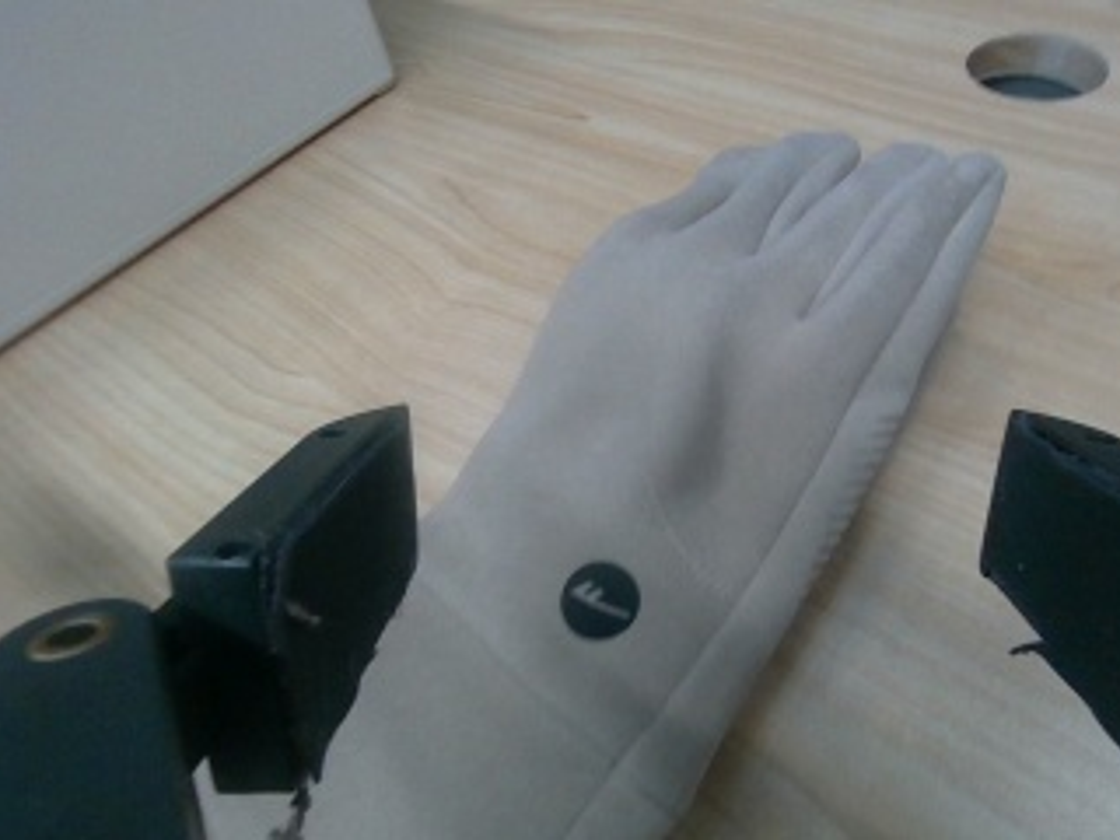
Edge to edge, how wide is the dark round logo? Answer in mm. Return JSON.
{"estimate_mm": 14}

What distance is the dark round logo from the camera at? Answer in mm. Return JSON.
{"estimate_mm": 145}

